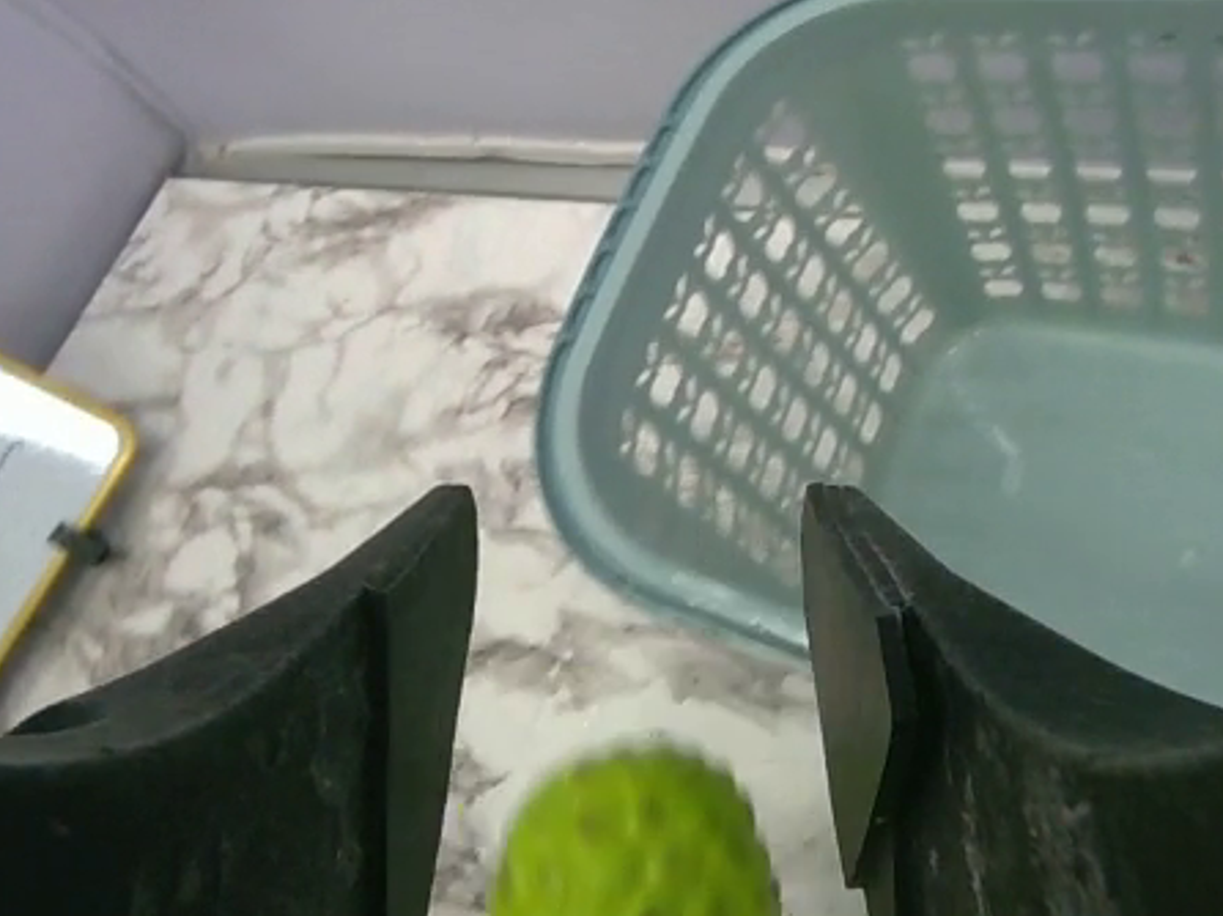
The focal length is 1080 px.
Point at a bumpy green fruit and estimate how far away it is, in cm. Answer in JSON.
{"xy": [637, 900], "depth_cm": 24.5}
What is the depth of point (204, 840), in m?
0.061
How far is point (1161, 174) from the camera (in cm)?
33.0
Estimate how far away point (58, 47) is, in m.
0.759
